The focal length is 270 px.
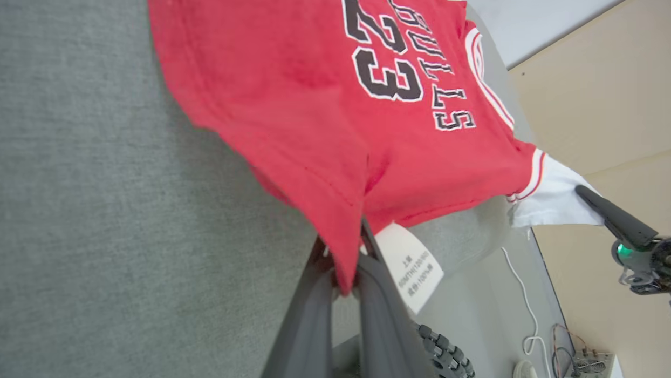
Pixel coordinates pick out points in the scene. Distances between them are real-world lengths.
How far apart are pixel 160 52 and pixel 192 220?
0.086 m

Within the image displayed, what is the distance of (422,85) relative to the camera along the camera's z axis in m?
0.240

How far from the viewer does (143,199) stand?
0.125 meters

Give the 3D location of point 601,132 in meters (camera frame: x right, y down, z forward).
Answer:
(1.140, -0.243, 1.067)

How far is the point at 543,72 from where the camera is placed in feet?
3.912

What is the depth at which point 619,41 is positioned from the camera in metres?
0.953

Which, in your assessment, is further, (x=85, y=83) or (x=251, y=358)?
(x=251, y=358)

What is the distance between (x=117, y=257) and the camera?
0.120 m

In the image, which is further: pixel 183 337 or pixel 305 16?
pixel 305 16

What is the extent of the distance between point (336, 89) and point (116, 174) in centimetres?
13.1

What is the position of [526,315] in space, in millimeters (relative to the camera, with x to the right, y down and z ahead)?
(724, 479, 986)

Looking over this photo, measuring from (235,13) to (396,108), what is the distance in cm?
12.9

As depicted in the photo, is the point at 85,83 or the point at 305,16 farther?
the point at 305,16

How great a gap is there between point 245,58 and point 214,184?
0.236 feet

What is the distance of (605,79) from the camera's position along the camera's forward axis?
101.9 cm

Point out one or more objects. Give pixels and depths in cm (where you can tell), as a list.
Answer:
- garment [285, 86]: 15.5 cm
- knobbly wheel [444, 356]: 46.0 cm
- small box [590, 367]
- white cable [536, 326]

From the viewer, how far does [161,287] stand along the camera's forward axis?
0.429 ft

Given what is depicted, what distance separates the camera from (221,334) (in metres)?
0.147
